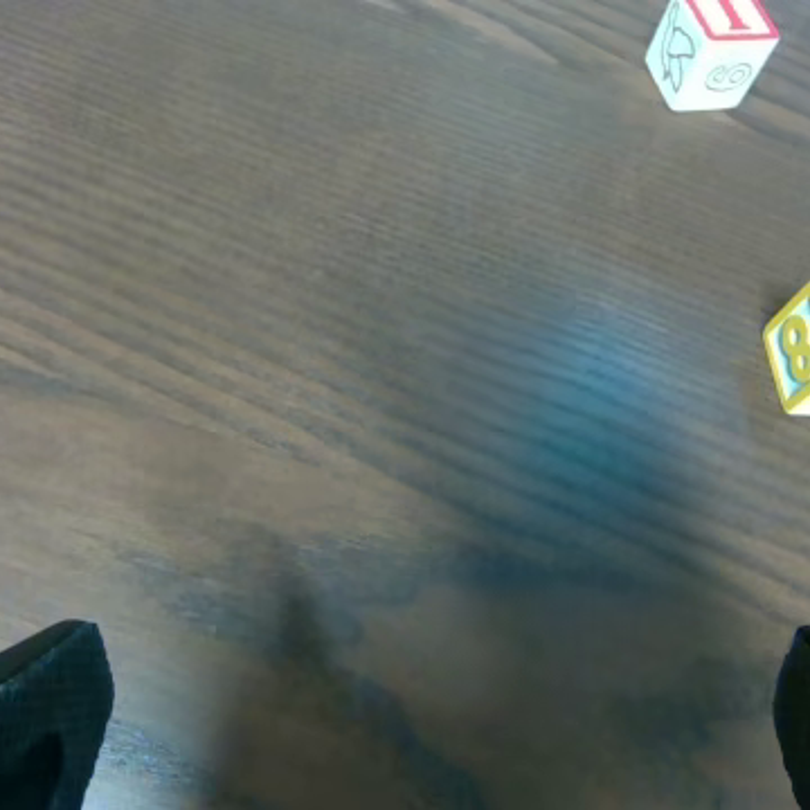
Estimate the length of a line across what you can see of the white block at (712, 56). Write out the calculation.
Physical size ≈ 4.3 cm
Opposite edges: (646, 56), (768, 56)
Apparent size = 768 − 646 = 122 px
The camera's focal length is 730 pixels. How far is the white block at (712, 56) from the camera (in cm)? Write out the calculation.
Depth = focal length × physical size / apparent size = 730 × 4.3 / 122 = 25.7 cm
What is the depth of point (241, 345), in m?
0.200
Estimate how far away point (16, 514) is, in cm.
17.1
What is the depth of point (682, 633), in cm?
18.2
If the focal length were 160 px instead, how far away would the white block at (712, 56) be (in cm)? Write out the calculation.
Depth = focal length × physical size / apparent size = 160 × 4.3 / 122 = 5.6 cm
